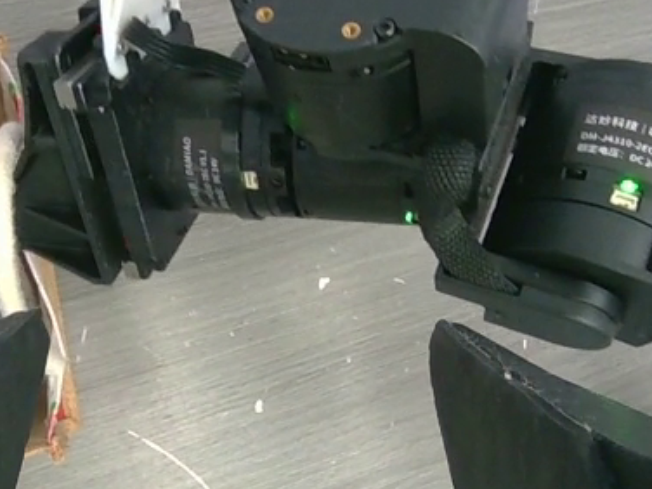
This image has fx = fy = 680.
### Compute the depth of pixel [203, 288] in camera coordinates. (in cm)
Around 50.0 centimeters.

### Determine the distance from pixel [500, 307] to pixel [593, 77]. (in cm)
Around 7.3 centimeters.

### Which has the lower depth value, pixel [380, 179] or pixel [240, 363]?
Pixel [380, 179] is closer.

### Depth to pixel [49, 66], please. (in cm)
Roughly 21.1 centimeters from the viewpoint.

